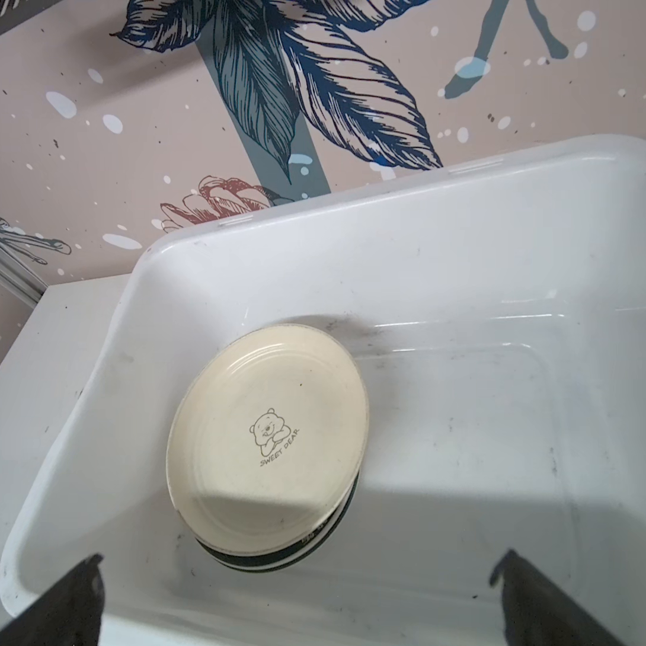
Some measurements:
Looking at the gripper, you'd find the plastic bin at (475, 258) off to the right in this shot.
Vertical direction in the photo, the cream plate at (266, 430) to the plastic bin at (475, 258): up.
Since the cream plate at (266, 430) won't move, the plastic bin at (475, 258) must go to the left in the image to meet it.
